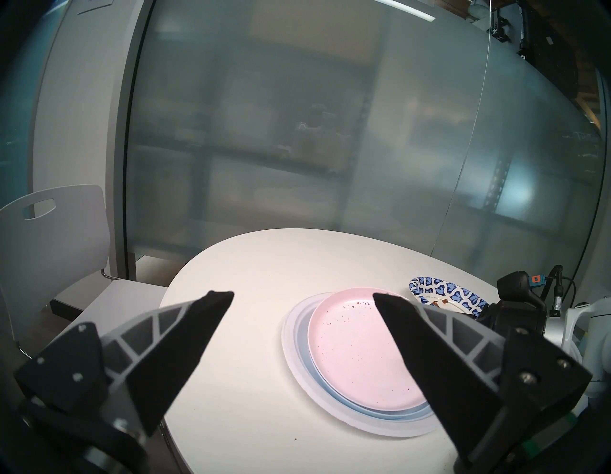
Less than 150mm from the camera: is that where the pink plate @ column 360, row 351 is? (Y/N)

N

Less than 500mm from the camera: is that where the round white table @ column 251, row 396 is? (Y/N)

Y

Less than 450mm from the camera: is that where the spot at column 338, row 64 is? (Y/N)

N

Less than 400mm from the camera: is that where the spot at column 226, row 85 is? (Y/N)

N

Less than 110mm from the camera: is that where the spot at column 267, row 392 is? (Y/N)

N

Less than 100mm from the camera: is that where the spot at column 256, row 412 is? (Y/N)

N

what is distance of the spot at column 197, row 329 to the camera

80mm

